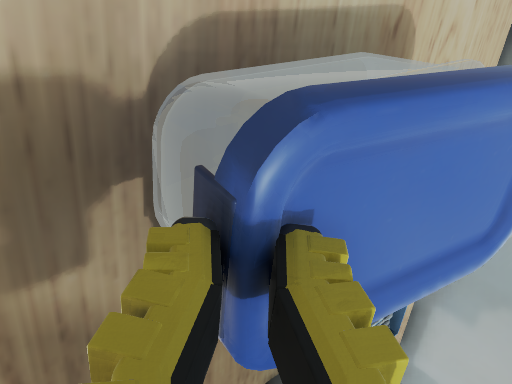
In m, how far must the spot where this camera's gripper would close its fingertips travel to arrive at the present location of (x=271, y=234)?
0.02

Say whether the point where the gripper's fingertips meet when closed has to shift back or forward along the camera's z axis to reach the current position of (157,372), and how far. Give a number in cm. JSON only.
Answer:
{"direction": "back", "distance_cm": 3.7}

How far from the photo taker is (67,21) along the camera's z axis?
0.448ft

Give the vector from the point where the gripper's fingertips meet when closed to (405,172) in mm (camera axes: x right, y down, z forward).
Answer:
(53, -32, 33)

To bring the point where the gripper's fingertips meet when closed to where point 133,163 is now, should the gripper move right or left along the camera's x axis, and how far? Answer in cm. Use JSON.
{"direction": "left", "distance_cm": 4.4}

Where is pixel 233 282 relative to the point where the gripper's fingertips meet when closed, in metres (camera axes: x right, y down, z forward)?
(-0.004, 0.000, 0.006)

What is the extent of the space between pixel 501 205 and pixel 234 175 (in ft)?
0.50

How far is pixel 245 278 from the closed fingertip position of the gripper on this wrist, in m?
0.006

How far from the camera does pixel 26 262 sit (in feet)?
0.53

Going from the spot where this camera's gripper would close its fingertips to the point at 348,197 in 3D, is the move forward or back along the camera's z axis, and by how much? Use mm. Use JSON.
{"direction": "forward", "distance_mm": 22}

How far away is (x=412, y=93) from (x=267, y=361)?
0.316 ft

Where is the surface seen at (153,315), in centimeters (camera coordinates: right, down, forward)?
(-2.1, 2.5, 9.4)

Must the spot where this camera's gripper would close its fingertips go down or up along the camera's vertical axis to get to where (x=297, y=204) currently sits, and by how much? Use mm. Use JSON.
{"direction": "up", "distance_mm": 22}

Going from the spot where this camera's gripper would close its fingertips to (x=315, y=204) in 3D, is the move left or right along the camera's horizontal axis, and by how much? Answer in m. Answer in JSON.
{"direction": "right", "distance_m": 0.020}

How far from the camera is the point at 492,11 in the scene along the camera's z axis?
12.96 inches

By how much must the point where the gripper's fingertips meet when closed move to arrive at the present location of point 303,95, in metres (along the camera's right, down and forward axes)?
(0.015, -0.051, 0.002)

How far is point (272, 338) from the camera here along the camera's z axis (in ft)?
0.37

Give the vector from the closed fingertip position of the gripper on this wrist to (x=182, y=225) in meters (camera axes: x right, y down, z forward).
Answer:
(-0.017, -0.016, 0.003)

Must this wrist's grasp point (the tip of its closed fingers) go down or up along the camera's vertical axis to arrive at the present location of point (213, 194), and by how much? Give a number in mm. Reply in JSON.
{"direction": "up", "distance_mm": 24}

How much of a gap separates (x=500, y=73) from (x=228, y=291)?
0.13m
